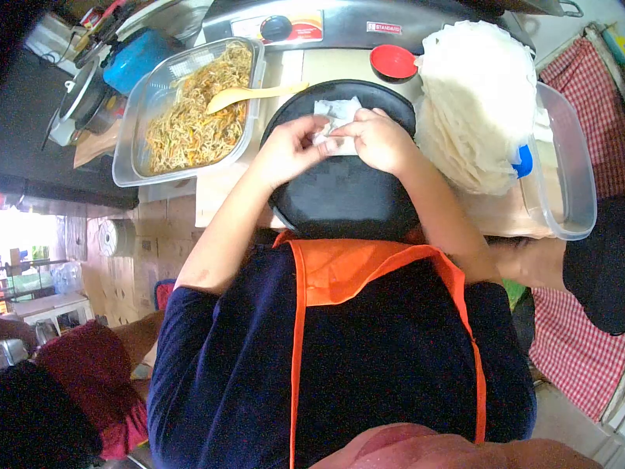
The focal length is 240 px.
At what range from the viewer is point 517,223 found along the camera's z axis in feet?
1.144

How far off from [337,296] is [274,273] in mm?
114

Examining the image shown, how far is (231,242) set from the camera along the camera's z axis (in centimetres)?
30.3

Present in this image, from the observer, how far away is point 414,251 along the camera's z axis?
0.233 metres

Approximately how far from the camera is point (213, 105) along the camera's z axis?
1.055ft

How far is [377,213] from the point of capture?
387mm

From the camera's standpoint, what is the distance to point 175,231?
1.123 metres

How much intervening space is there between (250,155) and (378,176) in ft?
0.721

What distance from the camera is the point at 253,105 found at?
327mm

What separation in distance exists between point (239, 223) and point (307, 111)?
0.224 metres

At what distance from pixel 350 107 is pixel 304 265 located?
0.269 m

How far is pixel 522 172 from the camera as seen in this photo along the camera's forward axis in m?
0.274

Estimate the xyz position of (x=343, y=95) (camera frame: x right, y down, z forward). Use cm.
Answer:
(5.0, -24.6, 37.3)

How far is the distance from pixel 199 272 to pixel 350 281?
0.194 meters

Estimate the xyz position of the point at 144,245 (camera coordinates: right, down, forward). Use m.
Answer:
(-0.956, 0.055, 1.123)

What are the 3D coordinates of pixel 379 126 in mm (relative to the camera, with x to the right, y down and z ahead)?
(85, -143, 287)

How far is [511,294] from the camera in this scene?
0.928m
